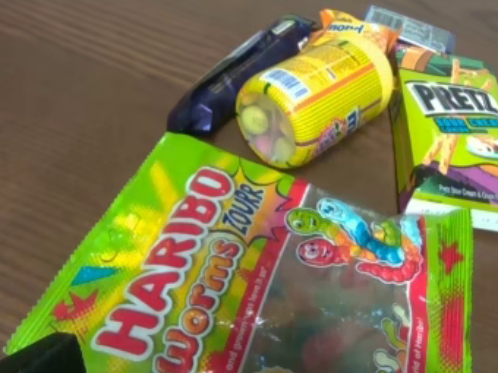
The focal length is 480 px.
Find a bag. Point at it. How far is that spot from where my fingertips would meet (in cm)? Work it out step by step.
Where the fingertips would meet: at (294, 362), depth ≈ 9.5 cm
Bag: at (264, 294), depth ≈ 21.1 cm
Ahead = object depth − fingertip depth = 21.1 − 9.5 = 11.6 cm
Right of the fingertips ≈ -1.4 cm
Down from the fingertips ≈ 1.1 cm
Total distance = √(ahead² + right² + down²) = √(11.6² + (-1.4)² + 1.1²) = 11.7 cm
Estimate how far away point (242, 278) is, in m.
0.215
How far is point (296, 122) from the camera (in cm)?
25.1
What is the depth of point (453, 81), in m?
0.336
